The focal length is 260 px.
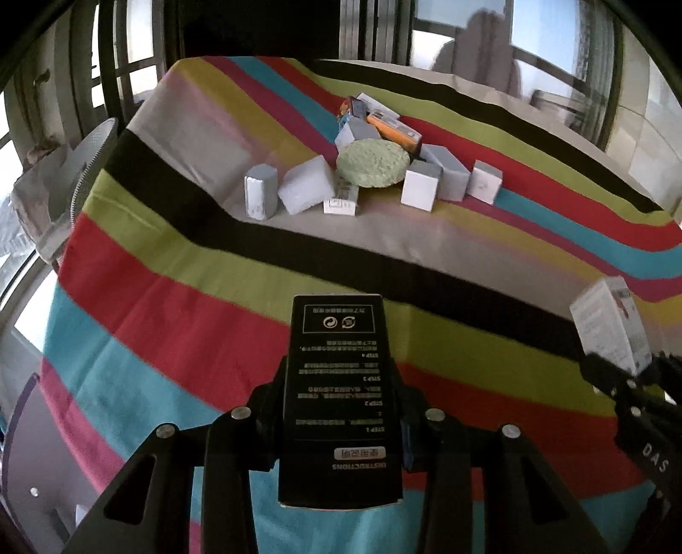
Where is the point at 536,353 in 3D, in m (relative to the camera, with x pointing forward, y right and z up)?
(0.141, 0.139, -0.042)

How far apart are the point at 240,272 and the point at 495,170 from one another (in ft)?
1.059

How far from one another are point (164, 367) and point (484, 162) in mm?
440

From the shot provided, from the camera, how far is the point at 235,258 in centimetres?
19.2

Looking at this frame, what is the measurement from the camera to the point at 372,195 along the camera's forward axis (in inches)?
10.29

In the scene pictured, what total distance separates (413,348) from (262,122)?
26.9 centimetres

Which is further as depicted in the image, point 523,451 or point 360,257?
point 360,257

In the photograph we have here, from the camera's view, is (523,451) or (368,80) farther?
(368,80)

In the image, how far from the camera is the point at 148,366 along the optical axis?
0.425 ft

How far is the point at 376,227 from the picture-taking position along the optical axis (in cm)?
22.3

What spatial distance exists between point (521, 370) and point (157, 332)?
240 millimetres

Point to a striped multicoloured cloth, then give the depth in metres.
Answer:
(171, 320), 0.152 metres

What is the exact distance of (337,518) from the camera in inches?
3.39

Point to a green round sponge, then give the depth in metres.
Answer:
(373,164), 0.247 metres

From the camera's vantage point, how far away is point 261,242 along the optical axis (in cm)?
20.5

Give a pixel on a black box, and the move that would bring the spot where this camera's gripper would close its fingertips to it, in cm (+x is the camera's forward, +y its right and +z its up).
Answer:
[339,383], offset (-4.3, 0.1, 0.4)

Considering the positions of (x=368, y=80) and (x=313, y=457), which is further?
(x=368, y=80)

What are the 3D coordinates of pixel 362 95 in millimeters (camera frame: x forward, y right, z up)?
(314, 38, 300)

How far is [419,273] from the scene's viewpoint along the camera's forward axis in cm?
18.8

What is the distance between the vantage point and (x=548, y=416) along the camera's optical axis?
110 mm
